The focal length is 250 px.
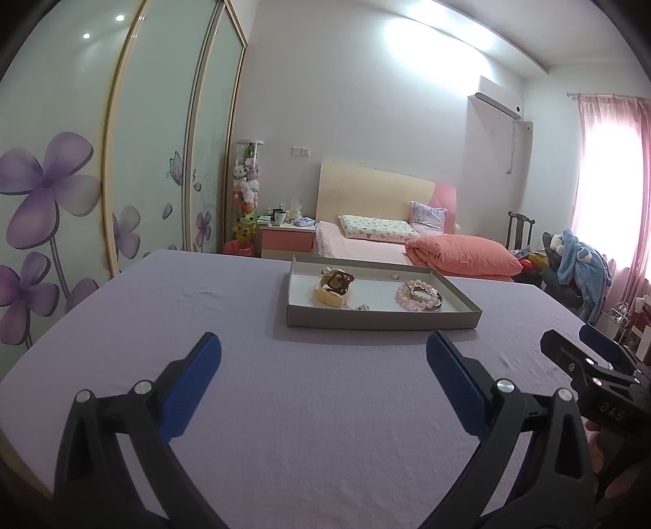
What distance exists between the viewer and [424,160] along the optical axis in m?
2.313

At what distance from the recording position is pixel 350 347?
31.8cm

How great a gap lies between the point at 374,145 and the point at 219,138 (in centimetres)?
146.3

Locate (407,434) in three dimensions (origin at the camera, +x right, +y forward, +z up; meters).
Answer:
(0.079, 0.190, -0.162)

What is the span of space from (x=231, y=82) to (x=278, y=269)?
2.190m

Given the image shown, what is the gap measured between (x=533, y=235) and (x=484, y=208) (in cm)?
75.4

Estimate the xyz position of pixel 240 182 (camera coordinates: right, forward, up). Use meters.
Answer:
(-0.747, 2.043, 0.740)

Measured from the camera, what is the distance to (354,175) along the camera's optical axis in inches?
89.21

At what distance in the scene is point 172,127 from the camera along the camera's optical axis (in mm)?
1049

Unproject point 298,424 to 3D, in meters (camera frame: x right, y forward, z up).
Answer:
(-0.024, 0.197, -0.147)

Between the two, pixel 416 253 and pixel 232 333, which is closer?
pixel 232 333

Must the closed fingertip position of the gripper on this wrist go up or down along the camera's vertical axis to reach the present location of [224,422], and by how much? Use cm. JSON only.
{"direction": "down", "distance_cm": 10.8}

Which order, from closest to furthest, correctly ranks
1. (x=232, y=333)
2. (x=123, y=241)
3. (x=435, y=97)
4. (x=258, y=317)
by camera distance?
(x=232, y=333), (x=258, y=317), (x=123, y=241), (x=435, y=97)

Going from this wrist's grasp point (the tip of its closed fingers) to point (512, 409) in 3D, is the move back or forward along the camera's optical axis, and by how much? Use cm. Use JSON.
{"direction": "back", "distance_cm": 7.9}

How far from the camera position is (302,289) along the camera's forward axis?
0.456 metres

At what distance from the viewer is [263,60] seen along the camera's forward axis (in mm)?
1805

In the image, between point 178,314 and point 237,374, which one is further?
point 178,314

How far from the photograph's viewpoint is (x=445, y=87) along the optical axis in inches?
79.59

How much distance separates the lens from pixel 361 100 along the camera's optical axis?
205.4 cm

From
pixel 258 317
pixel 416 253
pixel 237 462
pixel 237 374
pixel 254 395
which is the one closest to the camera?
pixel 237 462

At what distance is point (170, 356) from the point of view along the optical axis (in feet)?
0.799

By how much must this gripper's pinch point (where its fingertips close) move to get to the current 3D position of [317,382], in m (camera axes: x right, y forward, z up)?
(-0.008, 0.122, -0.093)

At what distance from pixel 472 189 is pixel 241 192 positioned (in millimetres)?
2504

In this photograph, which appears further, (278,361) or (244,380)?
(278,361)

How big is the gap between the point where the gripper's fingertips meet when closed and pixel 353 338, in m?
0.221

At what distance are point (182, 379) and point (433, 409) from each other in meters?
0.252

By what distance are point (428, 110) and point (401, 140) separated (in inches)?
20.20
